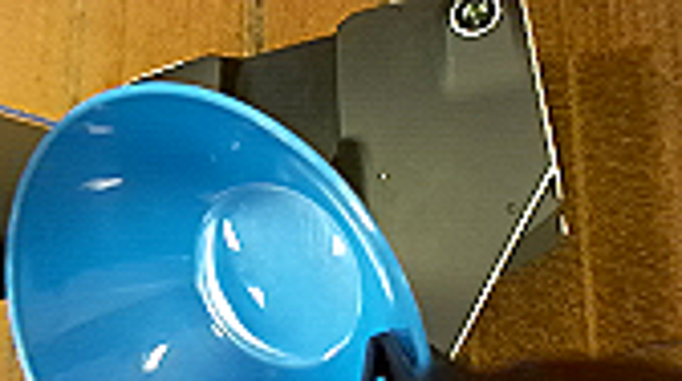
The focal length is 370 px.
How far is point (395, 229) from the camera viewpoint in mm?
414

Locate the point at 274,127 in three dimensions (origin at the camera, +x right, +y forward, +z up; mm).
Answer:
(-21, 119, 20)

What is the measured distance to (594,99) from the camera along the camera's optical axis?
0.636m

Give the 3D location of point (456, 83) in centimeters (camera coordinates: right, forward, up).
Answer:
(13.4, 42.3, 12.4)

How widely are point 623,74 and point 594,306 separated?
0.399 metres

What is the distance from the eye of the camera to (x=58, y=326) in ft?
0.524

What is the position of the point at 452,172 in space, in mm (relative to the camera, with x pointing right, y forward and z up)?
(124, 404, 20)

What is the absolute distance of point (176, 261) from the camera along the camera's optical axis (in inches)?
7.38

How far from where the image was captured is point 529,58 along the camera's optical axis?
1.315ft

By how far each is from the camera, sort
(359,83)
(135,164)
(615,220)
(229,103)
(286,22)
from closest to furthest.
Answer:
(229,103) < (135,164) < (359,83) < (615,220) < (286,22)

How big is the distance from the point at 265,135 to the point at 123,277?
109 mm

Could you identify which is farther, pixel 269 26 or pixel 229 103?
pixel 269 26

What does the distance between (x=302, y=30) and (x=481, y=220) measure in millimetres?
635

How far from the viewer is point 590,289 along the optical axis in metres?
0.626

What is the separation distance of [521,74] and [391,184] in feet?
0.605

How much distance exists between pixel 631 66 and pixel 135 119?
77.2 centimetres

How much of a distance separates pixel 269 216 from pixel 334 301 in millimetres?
50

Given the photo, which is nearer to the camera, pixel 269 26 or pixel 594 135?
pixel 594 135

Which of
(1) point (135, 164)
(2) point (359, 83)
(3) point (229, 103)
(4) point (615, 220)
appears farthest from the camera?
(4) point (615, 220)

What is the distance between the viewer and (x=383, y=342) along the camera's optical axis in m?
0.108

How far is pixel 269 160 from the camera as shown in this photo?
14.7 centimetres

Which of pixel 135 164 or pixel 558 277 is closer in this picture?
pixel 135 164

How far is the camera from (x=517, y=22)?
41.3 cm
